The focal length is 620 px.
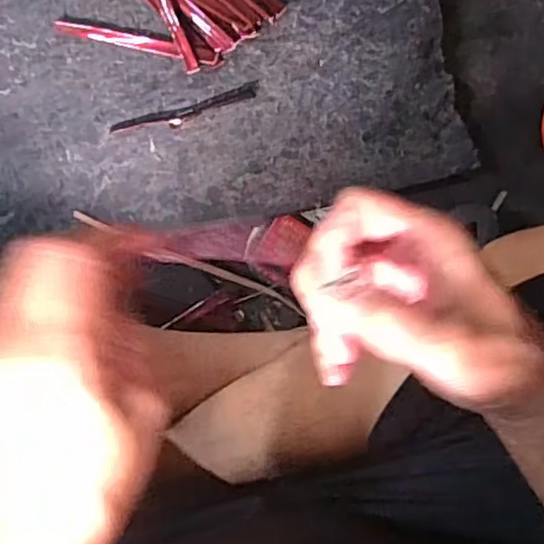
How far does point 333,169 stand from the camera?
1.793ft

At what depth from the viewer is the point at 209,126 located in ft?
1.762

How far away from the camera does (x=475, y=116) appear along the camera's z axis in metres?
0.586

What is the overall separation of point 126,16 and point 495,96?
1.154ft

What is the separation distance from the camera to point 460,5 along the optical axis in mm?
572

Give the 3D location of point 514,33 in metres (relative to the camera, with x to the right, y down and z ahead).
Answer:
(0.232, -0.231, 0.577)

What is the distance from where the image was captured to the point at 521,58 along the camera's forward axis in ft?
1.895

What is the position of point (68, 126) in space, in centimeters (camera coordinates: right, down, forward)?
(-17.8, -12.9, 53.0)

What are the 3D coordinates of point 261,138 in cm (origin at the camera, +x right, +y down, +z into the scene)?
(-1.0, -12.0, 53.9)

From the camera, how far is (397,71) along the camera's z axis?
54.2 cm

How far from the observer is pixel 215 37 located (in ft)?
1.727

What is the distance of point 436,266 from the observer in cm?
27.8

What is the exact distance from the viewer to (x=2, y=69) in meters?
0.524
